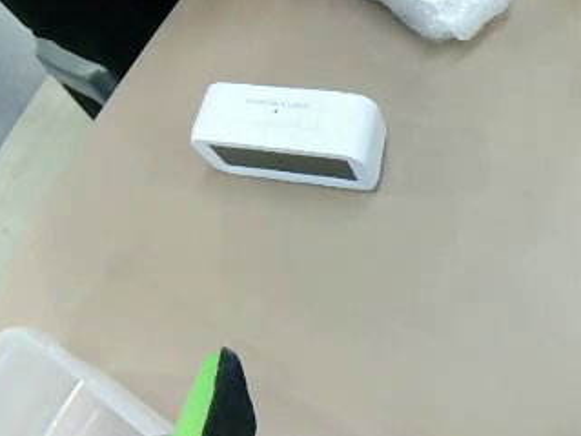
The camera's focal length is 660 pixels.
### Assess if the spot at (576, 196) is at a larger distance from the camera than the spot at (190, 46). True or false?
False.

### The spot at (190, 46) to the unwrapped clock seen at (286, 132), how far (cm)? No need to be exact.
Around 19 cm, point to point.

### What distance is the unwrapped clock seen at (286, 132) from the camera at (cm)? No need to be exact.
I'd estimate 45 cm.

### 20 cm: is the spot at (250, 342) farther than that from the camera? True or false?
True.

